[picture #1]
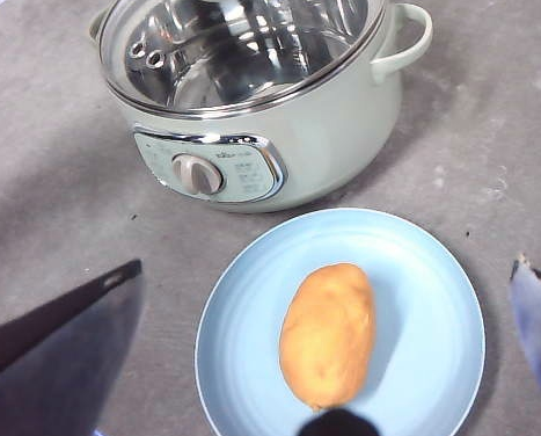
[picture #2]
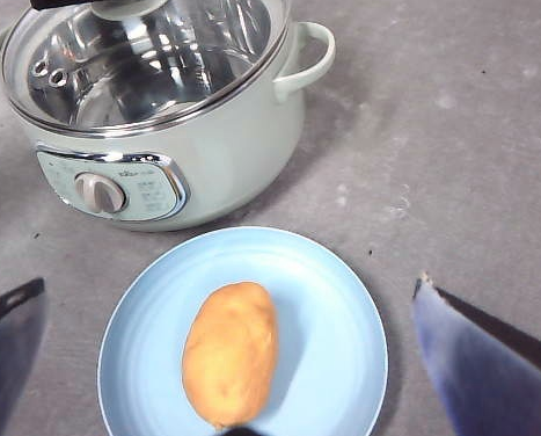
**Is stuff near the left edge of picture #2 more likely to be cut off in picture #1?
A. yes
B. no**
B. no

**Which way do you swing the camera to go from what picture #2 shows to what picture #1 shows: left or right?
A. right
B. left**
B. left

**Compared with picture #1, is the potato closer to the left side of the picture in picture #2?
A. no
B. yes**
B. yes

